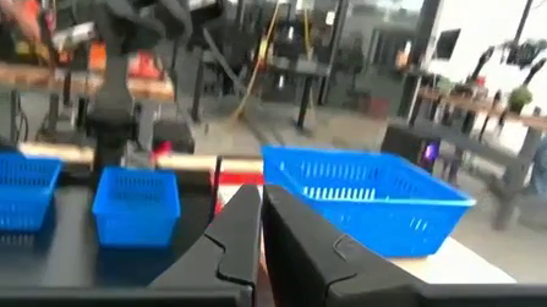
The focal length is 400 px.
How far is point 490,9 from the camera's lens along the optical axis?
12.694ft

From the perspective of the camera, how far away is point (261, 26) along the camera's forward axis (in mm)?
3881

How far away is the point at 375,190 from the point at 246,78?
3.486m

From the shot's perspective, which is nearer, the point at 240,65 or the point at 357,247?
the point at 357,247

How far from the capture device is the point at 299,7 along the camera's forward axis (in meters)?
3.930

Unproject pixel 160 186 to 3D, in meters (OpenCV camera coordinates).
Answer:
(-0.175, 0.051, 0.605)

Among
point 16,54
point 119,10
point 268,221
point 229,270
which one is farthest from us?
point 16,54

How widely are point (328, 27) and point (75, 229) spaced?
12.782 ft

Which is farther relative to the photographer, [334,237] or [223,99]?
[223,99]

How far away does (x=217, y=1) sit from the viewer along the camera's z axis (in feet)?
1.398

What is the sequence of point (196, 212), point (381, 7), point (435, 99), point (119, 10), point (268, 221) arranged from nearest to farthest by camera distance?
point (268, 221) → point (119, 10) → point (196, 212) → point (435, 99) → point (381, 7)

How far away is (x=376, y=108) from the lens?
440.3 centimetres

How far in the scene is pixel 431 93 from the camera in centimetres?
342.1

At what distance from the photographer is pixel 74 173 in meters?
0.641

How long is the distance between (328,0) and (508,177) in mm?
2244

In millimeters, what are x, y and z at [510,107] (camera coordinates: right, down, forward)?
(1648, -329, 2945)

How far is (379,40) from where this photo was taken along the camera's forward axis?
421.0 cm

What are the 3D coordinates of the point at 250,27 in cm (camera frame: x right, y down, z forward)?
(-23.4, -123.4, 385.6)

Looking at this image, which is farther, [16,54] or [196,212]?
[16,54]

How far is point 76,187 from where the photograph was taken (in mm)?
609

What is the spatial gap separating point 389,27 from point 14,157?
416.2 cm

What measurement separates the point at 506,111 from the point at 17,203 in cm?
304.0

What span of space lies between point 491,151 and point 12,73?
307.4 cm
